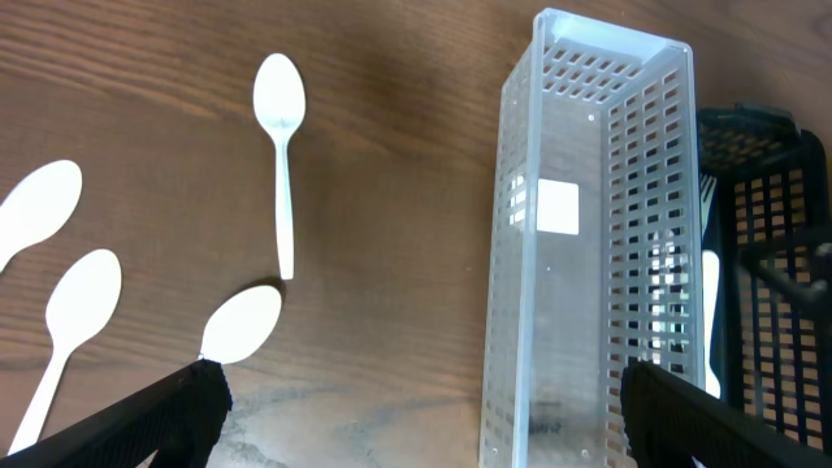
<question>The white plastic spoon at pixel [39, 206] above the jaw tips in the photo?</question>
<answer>yes</answer>
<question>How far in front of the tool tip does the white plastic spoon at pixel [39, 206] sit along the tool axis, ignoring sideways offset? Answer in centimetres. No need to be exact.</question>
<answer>19 centimeters</answer>
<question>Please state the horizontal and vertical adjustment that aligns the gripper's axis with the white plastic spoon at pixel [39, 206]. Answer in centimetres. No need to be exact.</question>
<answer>left 25 centimeters, then down 3 centimeters</answer>
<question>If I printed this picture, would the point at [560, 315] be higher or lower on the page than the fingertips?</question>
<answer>higher</answer>
